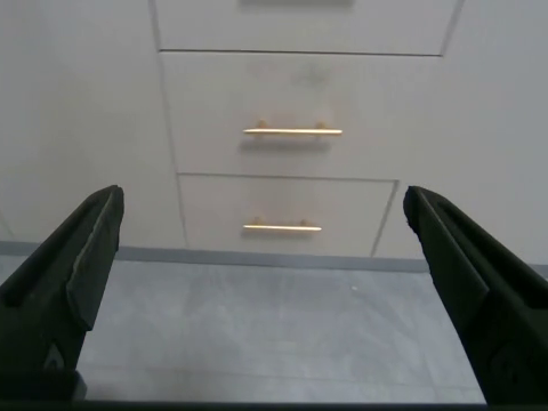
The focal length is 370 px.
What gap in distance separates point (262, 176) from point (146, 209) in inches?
10.31

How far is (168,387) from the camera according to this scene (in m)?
0.69

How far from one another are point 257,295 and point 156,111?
455 millimetres

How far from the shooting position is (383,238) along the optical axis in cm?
85.6

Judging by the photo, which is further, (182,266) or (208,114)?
(182,266)

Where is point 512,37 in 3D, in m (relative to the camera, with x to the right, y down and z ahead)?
(0.334, -0.239, 0.558)

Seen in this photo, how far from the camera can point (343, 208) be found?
783mm

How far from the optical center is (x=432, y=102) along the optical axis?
2.044 ft

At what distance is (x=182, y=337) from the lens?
75.8cm

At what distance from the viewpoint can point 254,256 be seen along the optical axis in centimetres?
91.7

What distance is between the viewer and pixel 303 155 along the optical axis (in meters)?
0.68

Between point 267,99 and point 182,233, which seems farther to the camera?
point 182,233

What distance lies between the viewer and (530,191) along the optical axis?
77.8 centimetres

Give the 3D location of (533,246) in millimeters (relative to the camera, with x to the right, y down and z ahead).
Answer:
(587, 92, 903)

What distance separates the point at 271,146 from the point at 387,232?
345 millimetres

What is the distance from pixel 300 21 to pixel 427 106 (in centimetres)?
25.5

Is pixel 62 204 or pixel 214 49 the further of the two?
pixel 62 204

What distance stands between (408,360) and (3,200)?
2.951 feet

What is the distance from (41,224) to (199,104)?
495 mm

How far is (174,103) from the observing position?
1.965 feet

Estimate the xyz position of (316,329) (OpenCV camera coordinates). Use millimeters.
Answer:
(88, 260, 798)
